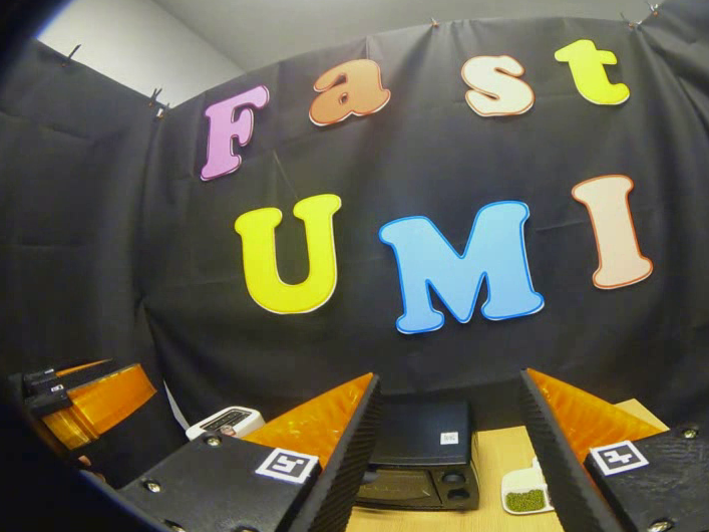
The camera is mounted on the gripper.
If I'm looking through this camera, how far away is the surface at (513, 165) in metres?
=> By my estimate, the surface at (513, 165) is 0.634 metres from the camera.
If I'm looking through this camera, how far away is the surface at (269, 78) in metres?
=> By my estimate, the surface at (269, 78) is 0.837 metres from the camera.
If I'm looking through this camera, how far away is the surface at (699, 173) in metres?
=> By my estimate, the surface at (699, 173) is 0.416 metres from the camera.
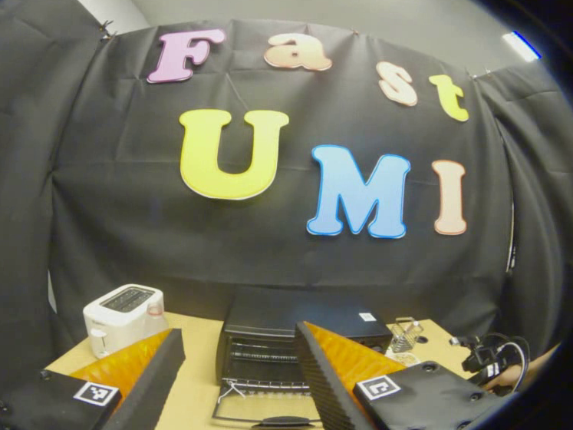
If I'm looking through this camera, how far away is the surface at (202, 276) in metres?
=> By my estimate, the surface at (202, 276) is 0.746 metres from the camera.
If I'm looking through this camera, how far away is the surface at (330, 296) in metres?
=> By my estimate, the surface at (330, 296) is 0.642 metres from the camera.
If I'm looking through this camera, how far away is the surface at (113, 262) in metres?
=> By my estimate, the surface at (113, 262) is 0.699 metres from the camera.
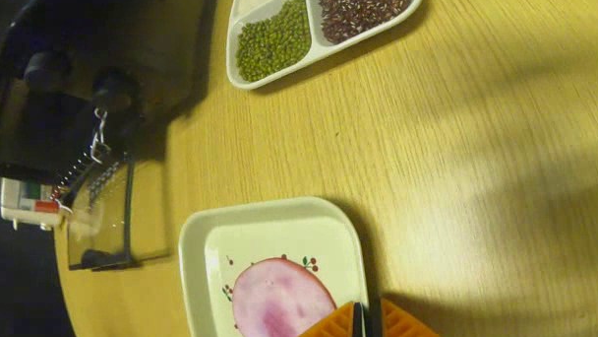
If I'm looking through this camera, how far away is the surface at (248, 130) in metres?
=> By my estimate, the surface at (248, 130) is 0.226 metres from the camera.
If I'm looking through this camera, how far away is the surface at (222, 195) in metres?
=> By my estimate, the surface at (222, 195) is 0.231 metres from the camera.
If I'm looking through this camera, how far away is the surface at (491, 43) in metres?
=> By my estimate, the surface at (491, 43) is 0.132 metres from the camera.
